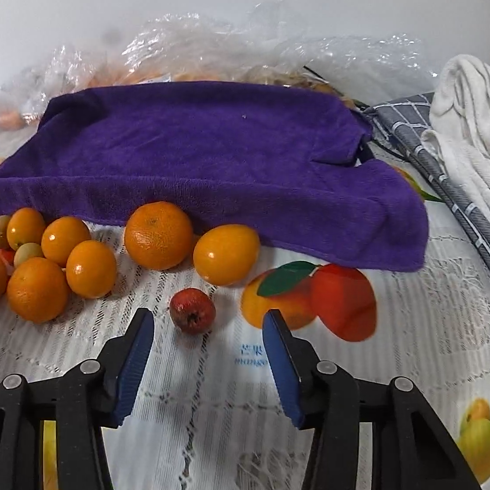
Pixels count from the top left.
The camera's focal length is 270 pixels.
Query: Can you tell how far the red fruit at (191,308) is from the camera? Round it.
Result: Maybe 13 cm.
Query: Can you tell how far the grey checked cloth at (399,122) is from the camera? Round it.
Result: Maybe 23 cm.
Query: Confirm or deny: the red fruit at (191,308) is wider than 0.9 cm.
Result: Yes
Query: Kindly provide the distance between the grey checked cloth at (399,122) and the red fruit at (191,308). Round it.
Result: approx 30 cm
